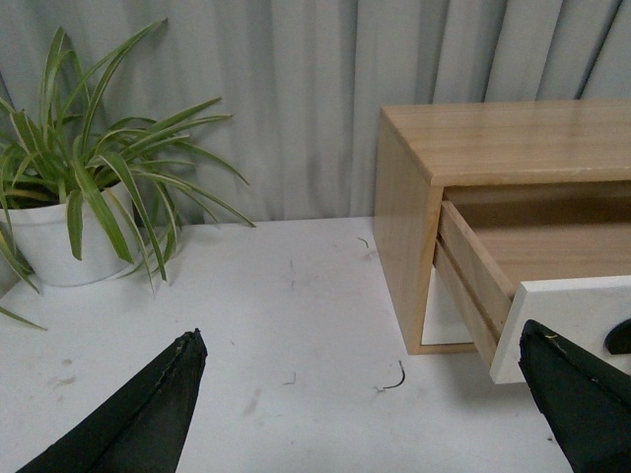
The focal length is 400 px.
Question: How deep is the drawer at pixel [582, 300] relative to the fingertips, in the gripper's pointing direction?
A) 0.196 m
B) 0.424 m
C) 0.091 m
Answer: C) 0.091 m

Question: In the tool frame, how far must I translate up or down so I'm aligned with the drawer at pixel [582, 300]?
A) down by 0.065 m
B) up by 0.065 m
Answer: A) down by 0.065 m

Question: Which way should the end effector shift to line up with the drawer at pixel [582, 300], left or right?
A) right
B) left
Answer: A) right

